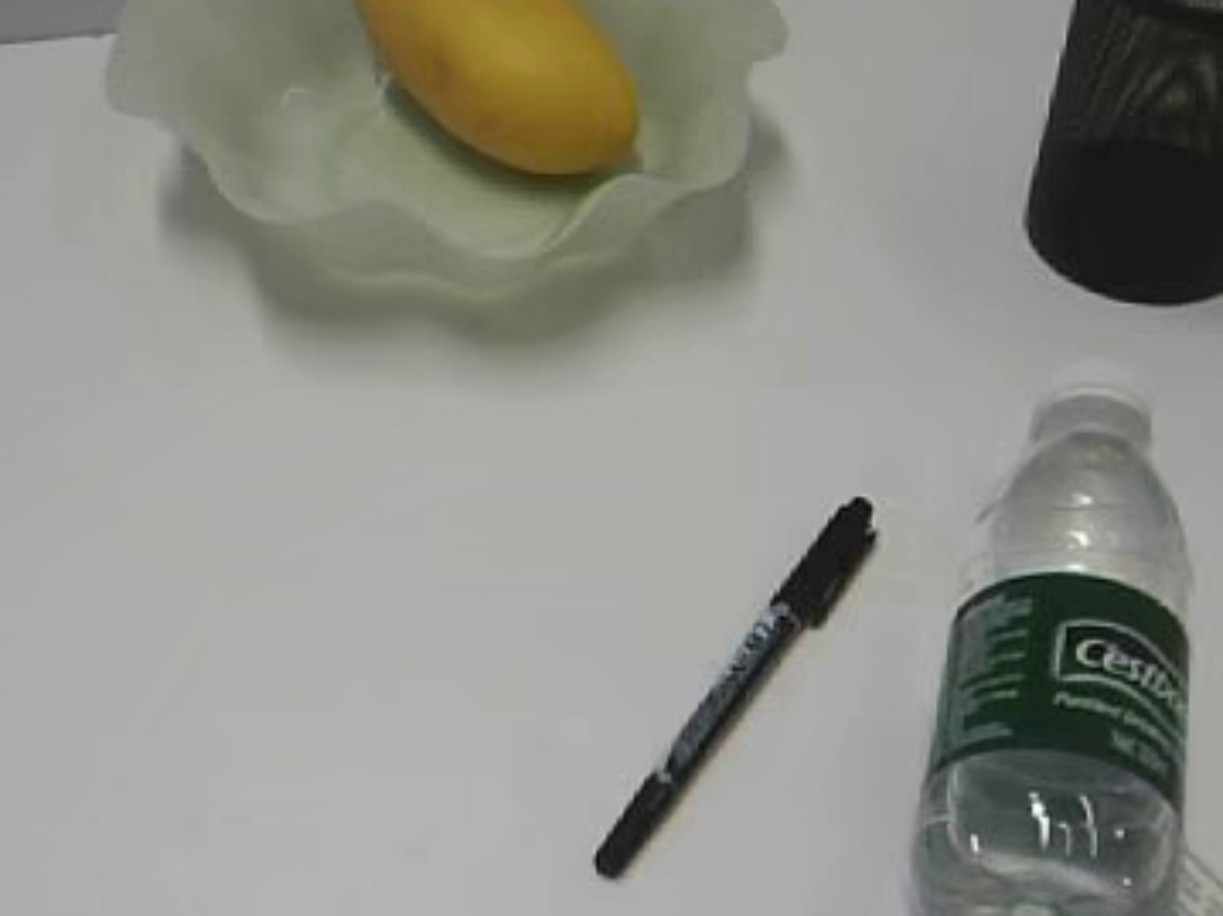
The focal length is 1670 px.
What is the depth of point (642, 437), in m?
0.508
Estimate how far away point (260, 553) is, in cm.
47.8
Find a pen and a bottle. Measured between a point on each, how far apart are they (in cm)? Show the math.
Pen: at (822, 573), depth: about 46.5 cm
Bottle: at (1047, 818), depth: about 36.7 cm
Offset in the image plane: about 7.3 cm
Depth offset = 46.5 - 36.7 = 9.8 cm
Distance = sqrt(offset in the image plane^2 + depth offset^2) = sqrt(7.3^2 + 9.8^2) = 12.2 cm
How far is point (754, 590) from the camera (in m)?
0.472
